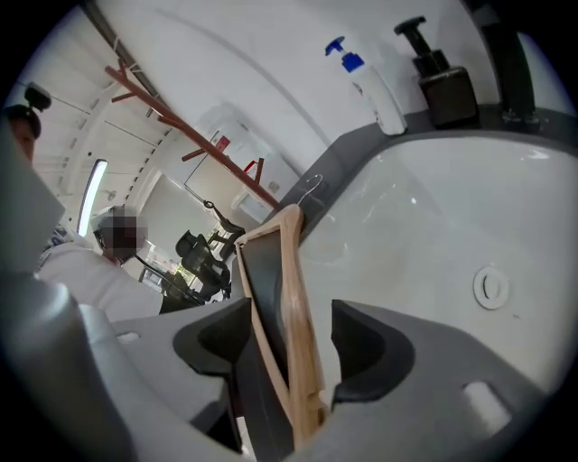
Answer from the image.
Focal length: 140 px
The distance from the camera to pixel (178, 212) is 9.0 feet.
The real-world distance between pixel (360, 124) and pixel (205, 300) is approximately 7.1 feet.
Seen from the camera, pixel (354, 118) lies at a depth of 0.8 feet.
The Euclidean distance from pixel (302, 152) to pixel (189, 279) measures 14.6 feet.
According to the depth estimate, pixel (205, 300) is 5.0 feet from the camera.
